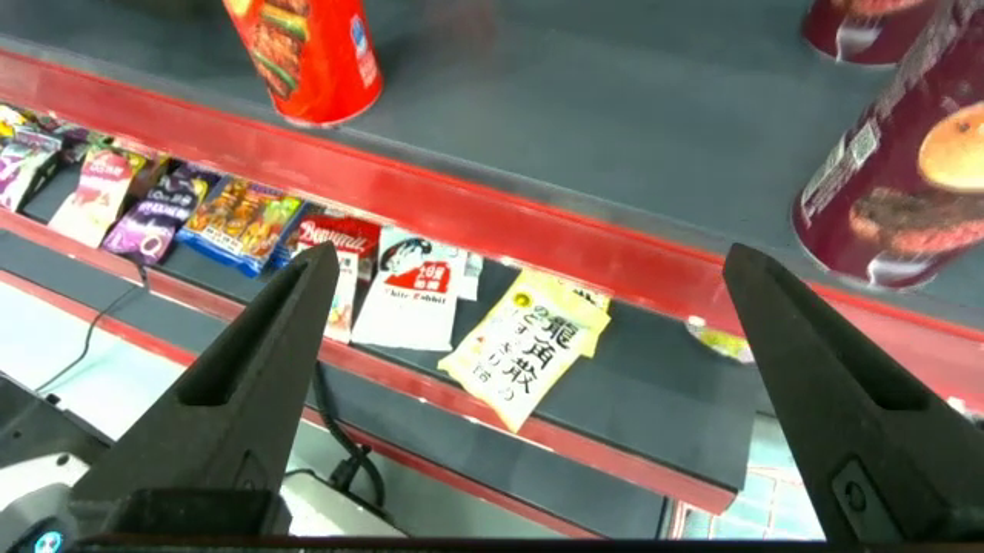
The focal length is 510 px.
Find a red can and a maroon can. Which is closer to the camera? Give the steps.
Red can: at (305, 36), depth ≈ 23.6 cm
Maroon can: at (889, 201), depth ≈ 18.5 cm
Comparison: 18.5 < 23.6
Closer to the camera: maroon can
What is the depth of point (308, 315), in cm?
10.3
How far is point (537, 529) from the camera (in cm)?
95.9
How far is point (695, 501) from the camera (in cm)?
58.9
